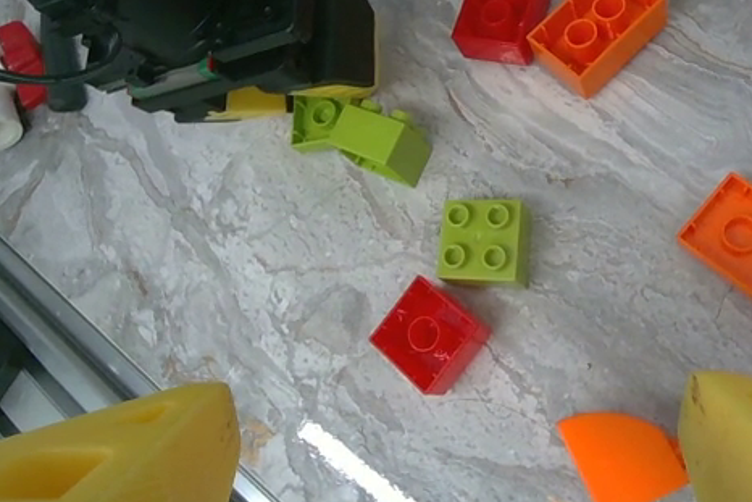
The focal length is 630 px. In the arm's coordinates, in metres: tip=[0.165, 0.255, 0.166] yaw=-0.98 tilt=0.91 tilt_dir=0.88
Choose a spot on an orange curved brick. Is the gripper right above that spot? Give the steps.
Orange curved brick: pixel (630, 465)
Going straight down, the gripper lands at: (597, 425)
Gap right in the picture ≈ 0.010 m
Gap up in the picture ≈ -0.012 m
Picture right, in the arm's axes = (cos(yaw), sin(yaw)) = (cos(-0.98), sin(-0.98)) = (0.557, -0.830)
Picture up, in the arm's axes = (-sin(yaw), cos(yaw)) = (0.830, 0.557)
Move = gap right × picture right + gap up × picture up = 0.010 × (0.557, -0.830) + (-0.012) × (0.830, 0.557) = (-0.004, -0.015) m
Goal = tip + move = (0.165, 0.255) + (-0.004, -0.015) = (0.161, 0.240) m
Length of the move = √((-0.004)² + (-0.015)²) = 0.016 m
Lined up (within 0.02 m)? 0.016 < 0.02, so yes
